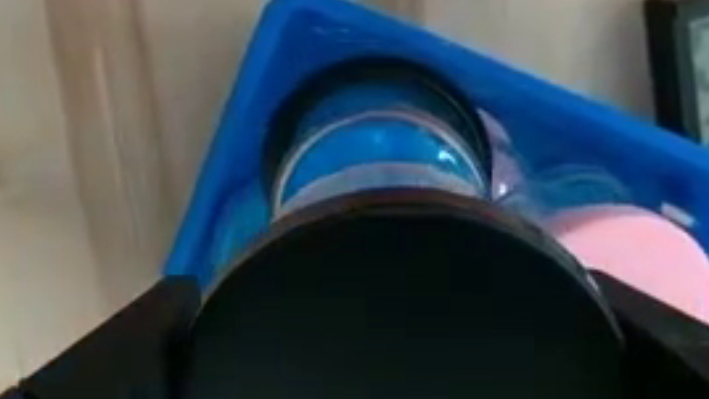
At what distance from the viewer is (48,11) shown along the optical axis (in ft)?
0.71

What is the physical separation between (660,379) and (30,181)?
188 millimetres

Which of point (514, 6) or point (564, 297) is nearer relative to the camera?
point (564, 297)

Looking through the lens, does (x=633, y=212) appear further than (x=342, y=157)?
Yes

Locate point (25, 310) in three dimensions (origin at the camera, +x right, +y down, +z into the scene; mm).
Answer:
(-93, 31, 240)

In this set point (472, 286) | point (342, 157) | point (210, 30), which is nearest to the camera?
point (472, 286)

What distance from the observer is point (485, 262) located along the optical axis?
82 millimetres

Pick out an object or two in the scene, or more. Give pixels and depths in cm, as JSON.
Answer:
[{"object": "round disc", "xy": [403, 376], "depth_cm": 8.4}, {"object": "blue tray", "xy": [273, 77], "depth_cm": 17.5}]

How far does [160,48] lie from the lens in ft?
0.74

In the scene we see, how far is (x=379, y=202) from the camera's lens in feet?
0.27

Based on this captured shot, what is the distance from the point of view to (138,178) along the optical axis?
0.23 meters

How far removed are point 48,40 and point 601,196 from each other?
14.2cm

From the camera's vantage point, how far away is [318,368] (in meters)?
0.08

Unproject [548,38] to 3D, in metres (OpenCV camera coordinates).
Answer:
(0.055, -0.046, 0.247)

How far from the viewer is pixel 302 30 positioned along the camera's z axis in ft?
0.57

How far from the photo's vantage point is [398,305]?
8.2 cm

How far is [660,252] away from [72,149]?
15.1cm

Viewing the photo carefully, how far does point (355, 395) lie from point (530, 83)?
0.12 metres
